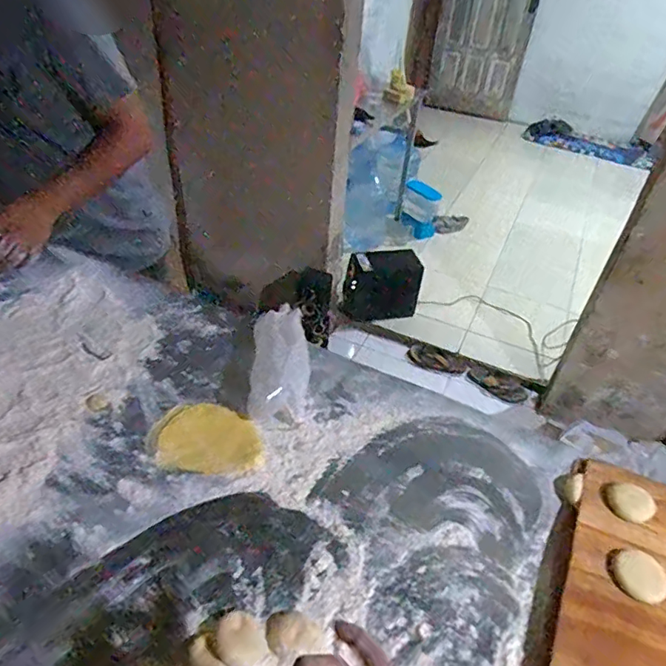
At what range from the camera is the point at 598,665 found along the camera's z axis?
501mm

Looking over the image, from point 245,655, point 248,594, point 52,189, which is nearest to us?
point 245,655

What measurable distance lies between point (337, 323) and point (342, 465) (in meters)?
1.68

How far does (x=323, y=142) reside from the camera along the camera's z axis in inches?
61.39

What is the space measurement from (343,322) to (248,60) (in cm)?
141.5

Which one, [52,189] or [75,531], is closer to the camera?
[75,531]

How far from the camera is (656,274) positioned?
1.67m

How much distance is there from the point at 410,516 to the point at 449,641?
5.73 inches

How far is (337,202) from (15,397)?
140.1 cm

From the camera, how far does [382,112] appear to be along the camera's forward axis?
2.69 m

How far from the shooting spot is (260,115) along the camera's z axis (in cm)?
113.6

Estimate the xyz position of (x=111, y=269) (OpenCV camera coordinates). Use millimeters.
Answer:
(-428, -122, 986)

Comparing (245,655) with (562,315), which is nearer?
(245,655)

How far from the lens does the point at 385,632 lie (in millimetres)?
534

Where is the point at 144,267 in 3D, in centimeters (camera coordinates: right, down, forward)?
(-38.1, -13.2, 103.3)

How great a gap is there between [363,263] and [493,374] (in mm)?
747

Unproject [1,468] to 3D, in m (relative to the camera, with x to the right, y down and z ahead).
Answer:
(-0.409, 0.166, 0.629)

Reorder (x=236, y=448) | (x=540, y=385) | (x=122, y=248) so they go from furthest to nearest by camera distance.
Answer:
(x=540, y=385), (x=122, y=248), (x=236, y=448)

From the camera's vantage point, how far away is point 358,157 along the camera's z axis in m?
2.76

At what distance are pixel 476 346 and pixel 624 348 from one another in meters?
0.62

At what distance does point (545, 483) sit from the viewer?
0.69 meters

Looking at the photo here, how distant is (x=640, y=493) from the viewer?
650mm

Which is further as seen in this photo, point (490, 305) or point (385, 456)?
point (490, 305)
